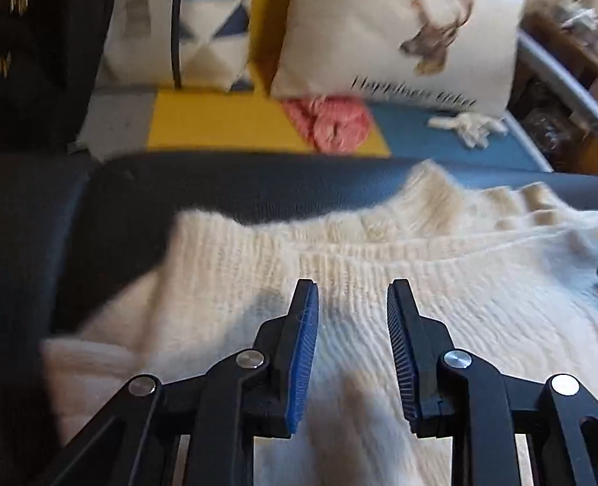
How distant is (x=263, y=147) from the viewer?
527 millimetres

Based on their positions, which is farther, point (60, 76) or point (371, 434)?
point (60, 76)

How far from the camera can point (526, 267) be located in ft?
0.600

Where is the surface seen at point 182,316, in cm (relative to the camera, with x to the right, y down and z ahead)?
(-4.4, 2.9, 13.0)

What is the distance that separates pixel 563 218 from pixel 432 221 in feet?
0.416

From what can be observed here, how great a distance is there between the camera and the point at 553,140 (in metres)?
0.975

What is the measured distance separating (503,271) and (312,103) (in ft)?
1.605

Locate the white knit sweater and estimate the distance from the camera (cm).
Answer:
(482, 306), 16.1 cm

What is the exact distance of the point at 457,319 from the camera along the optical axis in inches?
6.08

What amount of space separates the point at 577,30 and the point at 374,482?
4.607 ft

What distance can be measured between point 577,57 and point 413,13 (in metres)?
0.796

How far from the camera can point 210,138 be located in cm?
51.9

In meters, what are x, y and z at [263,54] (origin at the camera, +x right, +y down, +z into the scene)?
(-0.078, -0.358, 0.621)

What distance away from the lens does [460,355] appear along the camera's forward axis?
0.254ft

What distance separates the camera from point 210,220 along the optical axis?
15.2cm

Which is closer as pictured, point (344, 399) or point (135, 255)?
point (344, 399)

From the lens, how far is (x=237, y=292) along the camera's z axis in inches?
5.49

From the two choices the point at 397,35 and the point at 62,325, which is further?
the point at 397,35
